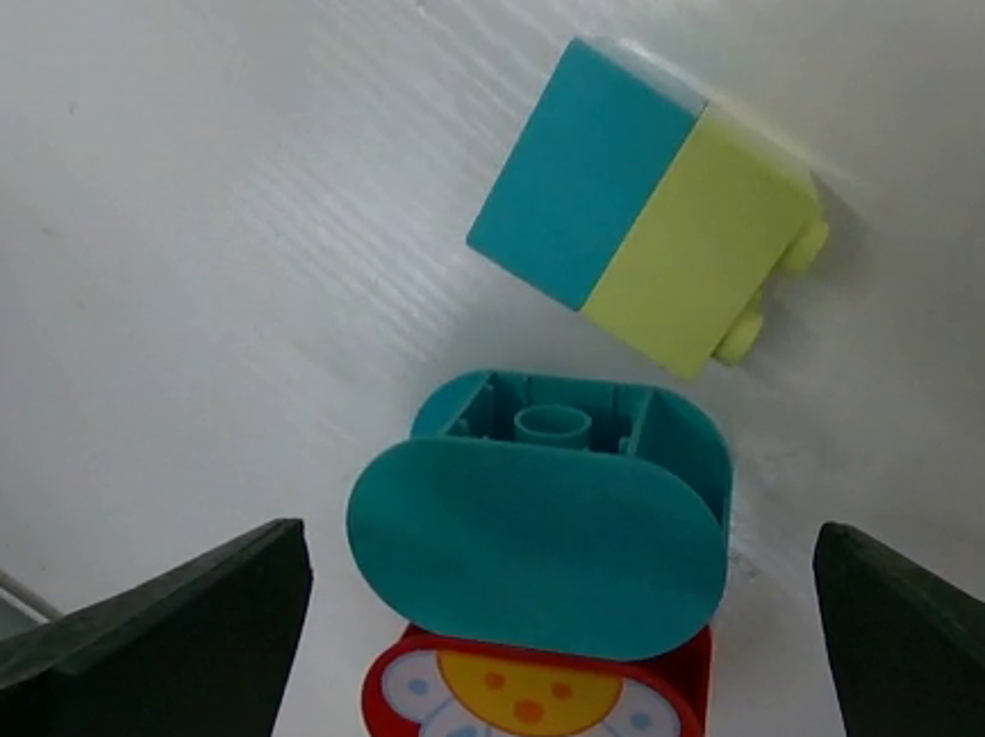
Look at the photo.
Splitting the photo down the middle, which half would be wrong to throw away if the yellow brick at (733,201) is needed, left or right?
right

Which edge should a side-to-side scan start from, right or left, if the teal rounded lego at (551,512) is meant to come ahead of the yellow brick at (733,201)?
left

